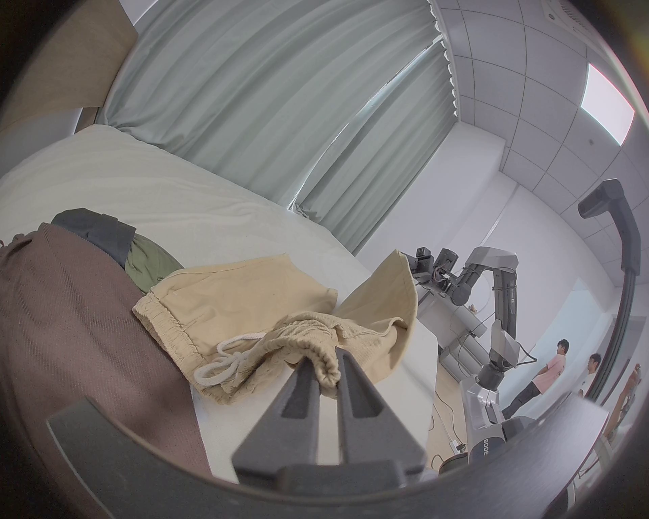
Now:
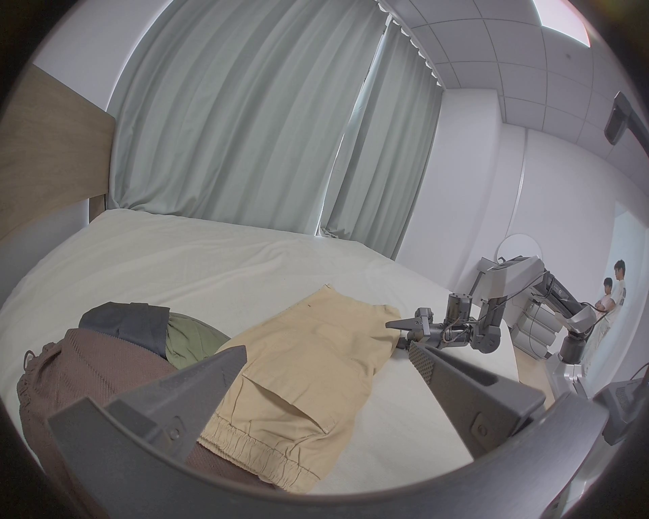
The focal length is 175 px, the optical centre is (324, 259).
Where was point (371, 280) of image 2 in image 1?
[326, 263]
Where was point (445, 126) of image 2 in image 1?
[444, 152]
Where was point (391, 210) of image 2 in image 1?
[366, 209]
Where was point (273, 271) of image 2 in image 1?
[238, 226]
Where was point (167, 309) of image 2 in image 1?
[134, 229]
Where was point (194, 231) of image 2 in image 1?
[173, 168]
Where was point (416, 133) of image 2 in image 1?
[415, 148]
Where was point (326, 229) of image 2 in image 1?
[299, 206]
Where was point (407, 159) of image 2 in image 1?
[397, 168]
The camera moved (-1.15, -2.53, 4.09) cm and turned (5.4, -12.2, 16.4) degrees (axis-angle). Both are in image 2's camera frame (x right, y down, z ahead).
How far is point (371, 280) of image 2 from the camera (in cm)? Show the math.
In image 1: (326, 263)
Lens distortion: small
With the camera's turn undone = (326, 263) rotated by (-5.4, 12.2, -16.4) degrees = (367, 274)
Disparity in y = 274 − 280 = -6 px, too small to triangulate
Depth by eye ≈ 77.7 cm
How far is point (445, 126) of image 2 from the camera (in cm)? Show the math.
In image 1: (444, 152)
Lens distortion: too large to triangulate
Depth by eye ≈ 169.5 cm
